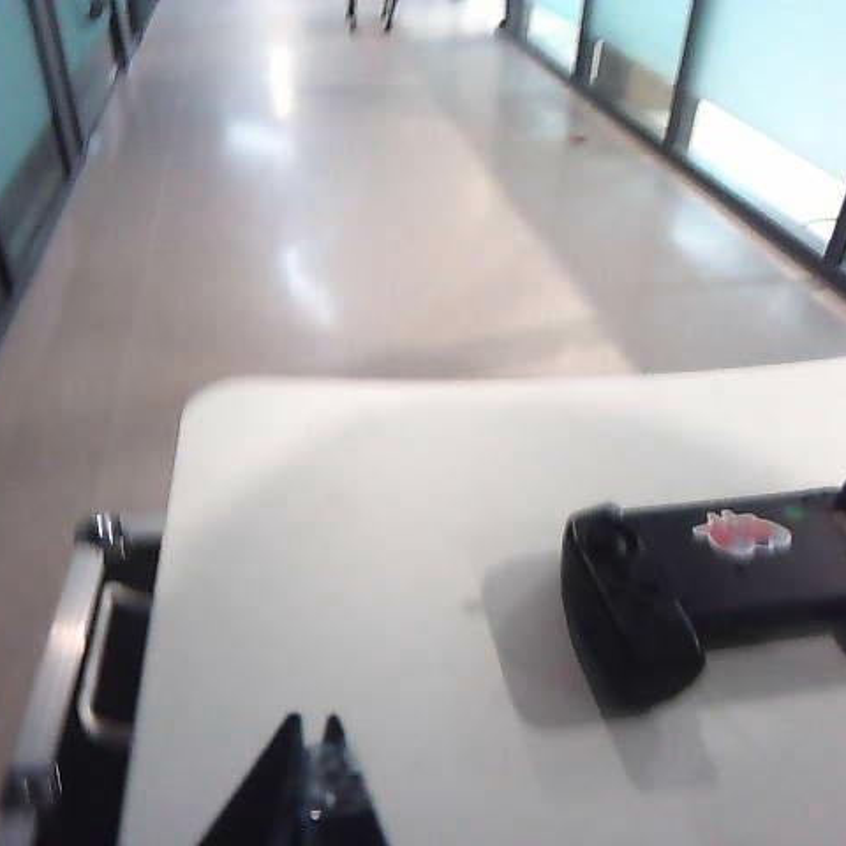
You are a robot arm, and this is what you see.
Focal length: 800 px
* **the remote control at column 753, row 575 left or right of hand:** Right.
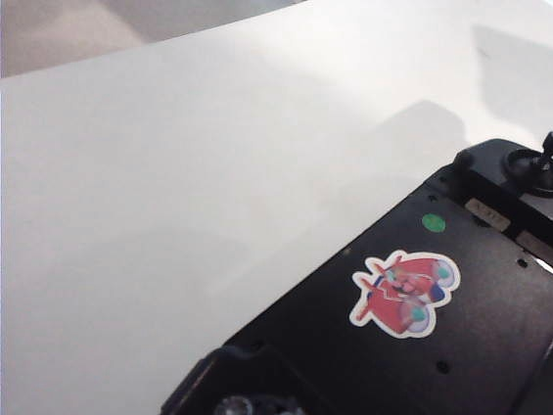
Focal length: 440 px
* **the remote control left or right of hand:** Right.
